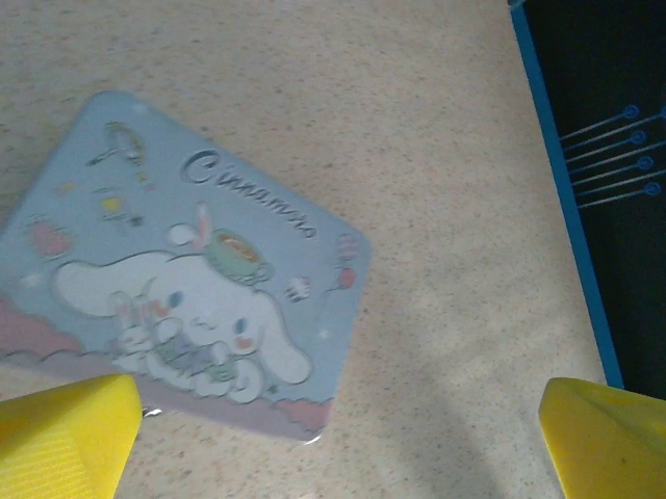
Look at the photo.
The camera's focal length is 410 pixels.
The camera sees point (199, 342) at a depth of 192mm.
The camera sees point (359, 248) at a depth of 256mm.
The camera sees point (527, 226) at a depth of 516mm.
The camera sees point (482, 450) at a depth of 394mm.
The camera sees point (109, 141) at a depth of 185mm.
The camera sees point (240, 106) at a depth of 314mm.
